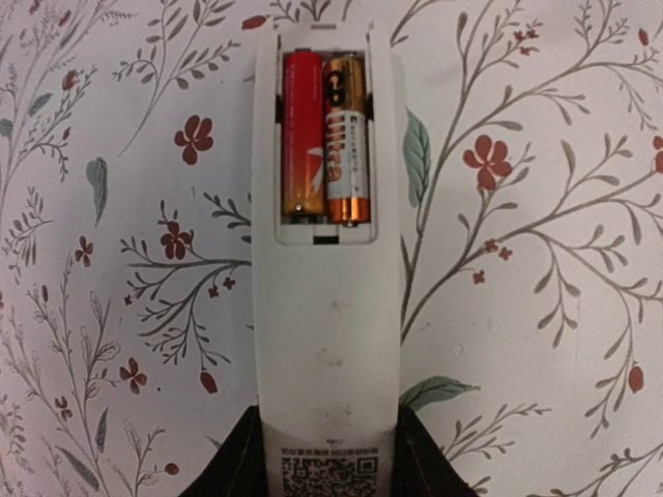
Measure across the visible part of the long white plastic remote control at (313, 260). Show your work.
Actual size: about 3.4 cm
Endpoints: (252, 261), (400, 259)
Size in the image = sqrt((400 - 252)^2 + (261 - 259)^2) = 148 px
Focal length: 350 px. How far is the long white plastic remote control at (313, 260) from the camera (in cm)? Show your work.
Distance = focal length * actual size / size in the image = 350 * 3.4 / 148 = 8.0 cm
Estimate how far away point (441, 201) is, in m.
0.097
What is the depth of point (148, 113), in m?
0.117
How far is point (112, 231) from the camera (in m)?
0.119
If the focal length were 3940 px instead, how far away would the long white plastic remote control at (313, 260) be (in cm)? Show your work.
Distance = focal length * actual size / size in the image = 3940 * 3.4 / 148 = 90.5 cm
